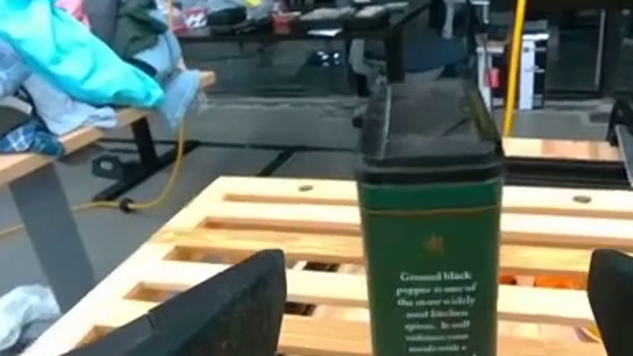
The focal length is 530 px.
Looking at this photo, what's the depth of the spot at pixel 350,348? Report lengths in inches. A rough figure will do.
7 inches

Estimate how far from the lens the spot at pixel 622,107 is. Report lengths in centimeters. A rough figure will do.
71 centimeters

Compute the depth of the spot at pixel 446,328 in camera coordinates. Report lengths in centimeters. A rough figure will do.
12 centimeters

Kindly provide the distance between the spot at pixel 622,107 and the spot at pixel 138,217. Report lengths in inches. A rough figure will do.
80 inches

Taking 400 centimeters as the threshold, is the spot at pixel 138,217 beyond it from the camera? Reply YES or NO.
NO

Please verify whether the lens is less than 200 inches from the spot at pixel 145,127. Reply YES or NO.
YES

